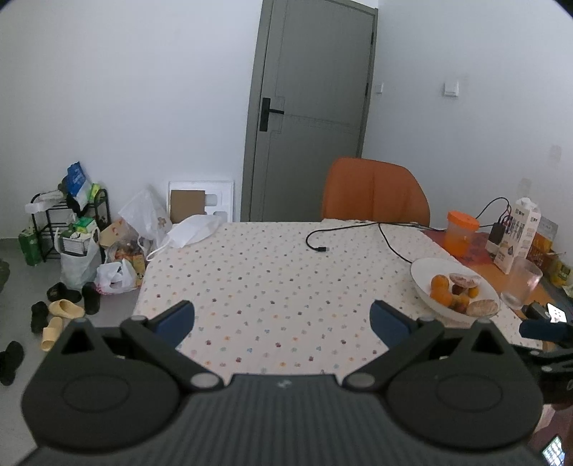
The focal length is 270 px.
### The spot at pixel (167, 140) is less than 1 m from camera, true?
no

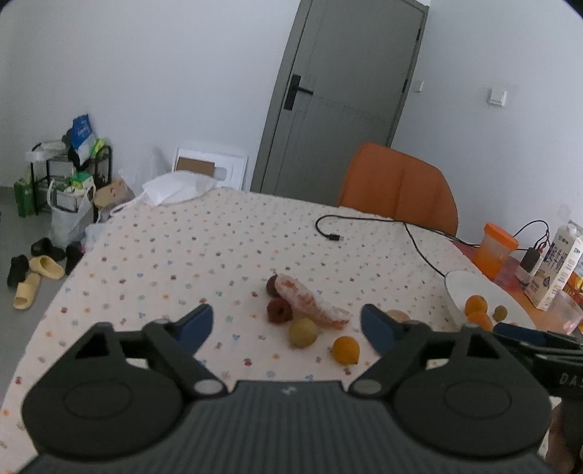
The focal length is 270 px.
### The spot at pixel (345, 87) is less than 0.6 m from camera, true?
no

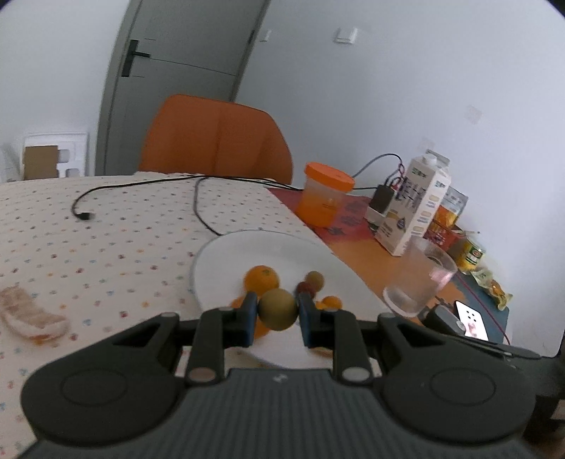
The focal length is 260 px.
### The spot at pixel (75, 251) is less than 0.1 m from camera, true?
no

